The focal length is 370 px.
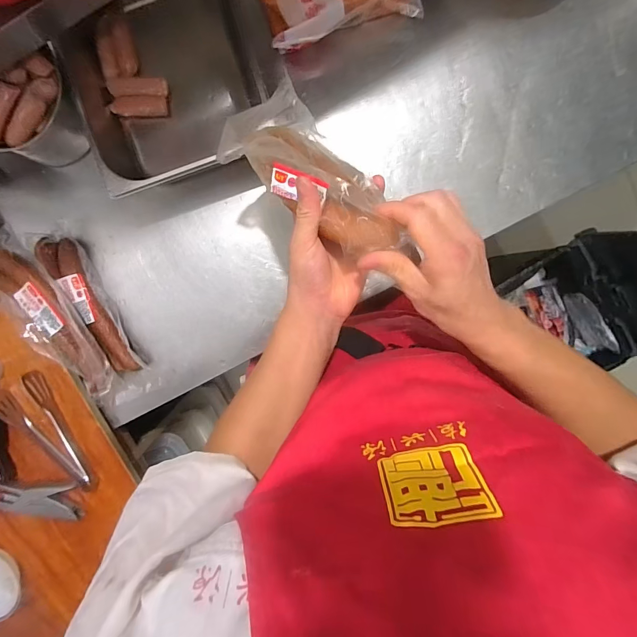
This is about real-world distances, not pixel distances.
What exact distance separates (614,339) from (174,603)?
4.116 feet

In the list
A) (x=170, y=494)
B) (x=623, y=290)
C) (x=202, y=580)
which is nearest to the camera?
(x=202, y=580)

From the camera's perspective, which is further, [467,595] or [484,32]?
[484,32]

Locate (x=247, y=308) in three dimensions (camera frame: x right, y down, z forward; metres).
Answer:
(-0.124, -0.018, 0.622)

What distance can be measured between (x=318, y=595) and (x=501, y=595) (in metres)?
0.084

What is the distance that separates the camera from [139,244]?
23.59 inches

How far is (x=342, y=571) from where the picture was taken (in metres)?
0.194

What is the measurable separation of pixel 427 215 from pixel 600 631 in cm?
26.4

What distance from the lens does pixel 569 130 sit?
0.619 metres

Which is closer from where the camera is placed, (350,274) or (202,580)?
(202,580)

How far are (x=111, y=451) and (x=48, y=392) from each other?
14.6cm

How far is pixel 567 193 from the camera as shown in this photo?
0.629m

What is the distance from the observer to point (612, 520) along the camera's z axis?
0.205 meters

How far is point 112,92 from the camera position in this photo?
1.825 feet

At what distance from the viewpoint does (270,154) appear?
394mm

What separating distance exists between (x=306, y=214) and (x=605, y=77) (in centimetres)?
60.7

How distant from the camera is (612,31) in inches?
23.45

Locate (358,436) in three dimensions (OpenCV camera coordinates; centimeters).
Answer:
(3.0, 9.4, 29.9)

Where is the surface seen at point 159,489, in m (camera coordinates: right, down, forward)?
(-0.132, 0.140, 0.295)

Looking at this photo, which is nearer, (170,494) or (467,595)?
(467,595)

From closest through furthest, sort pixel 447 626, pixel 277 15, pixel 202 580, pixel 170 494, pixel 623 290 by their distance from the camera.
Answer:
pixel 447 626
pixel 202 580
pixel 170 494
pixel 277 15
pixel 623 290

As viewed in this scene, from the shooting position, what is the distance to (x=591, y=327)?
3.625ft

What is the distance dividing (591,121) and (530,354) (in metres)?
0.512
